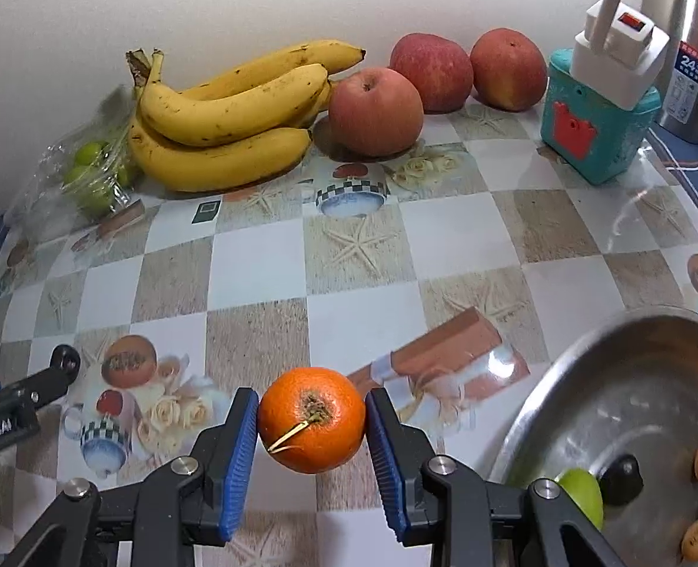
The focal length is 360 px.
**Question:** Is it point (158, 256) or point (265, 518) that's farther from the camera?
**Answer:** point (158, 256)

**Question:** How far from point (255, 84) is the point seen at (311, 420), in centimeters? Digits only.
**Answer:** 27.6

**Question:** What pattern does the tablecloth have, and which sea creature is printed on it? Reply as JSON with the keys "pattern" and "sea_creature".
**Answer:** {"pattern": "checkered", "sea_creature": "starfish"}

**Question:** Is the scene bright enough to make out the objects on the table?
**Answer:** Yes, the scene is evenly lit and the objects on the table are easy to make out.

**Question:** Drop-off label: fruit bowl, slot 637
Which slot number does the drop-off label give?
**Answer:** Slot 637

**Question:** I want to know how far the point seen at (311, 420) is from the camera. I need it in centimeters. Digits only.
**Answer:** 10.0

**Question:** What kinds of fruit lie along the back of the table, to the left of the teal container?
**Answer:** Bananas, apples and green fruit in a plastic bag

